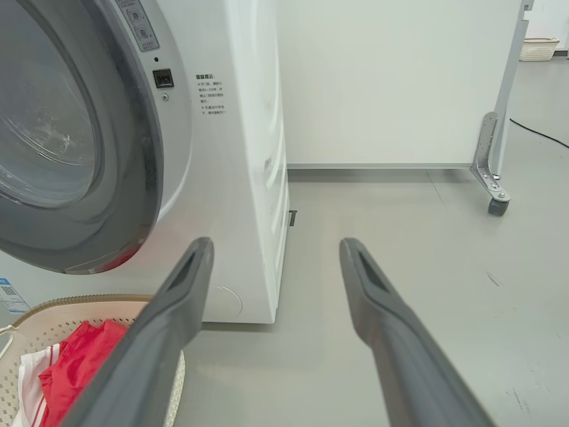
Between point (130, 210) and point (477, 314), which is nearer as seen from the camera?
point (130, 210)

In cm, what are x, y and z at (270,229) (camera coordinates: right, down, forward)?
(-2.4, 2.5, 55.3)

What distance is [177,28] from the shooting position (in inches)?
13.50

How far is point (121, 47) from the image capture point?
288mm

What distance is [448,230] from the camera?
86.6 cm

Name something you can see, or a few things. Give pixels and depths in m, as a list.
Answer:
- caster [493, 205]: 0.891 m
- white panel [401, 74]: 0.883 m

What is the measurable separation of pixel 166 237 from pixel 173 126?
169 mm

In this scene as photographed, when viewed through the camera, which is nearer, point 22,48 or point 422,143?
point 22,48

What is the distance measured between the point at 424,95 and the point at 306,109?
0.313m

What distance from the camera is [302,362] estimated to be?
55.8cm

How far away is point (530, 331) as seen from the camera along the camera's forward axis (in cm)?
59.2

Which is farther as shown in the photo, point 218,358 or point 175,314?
point 218,358

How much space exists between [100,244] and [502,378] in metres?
0.656

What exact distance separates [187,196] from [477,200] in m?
0.874

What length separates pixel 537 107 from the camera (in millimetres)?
1621

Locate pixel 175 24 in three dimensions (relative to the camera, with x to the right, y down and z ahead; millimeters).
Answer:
(-112, -195, 340)

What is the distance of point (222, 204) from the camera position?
45.3 centimetres

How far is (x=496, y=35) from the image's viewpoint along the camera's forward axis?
81.3cm
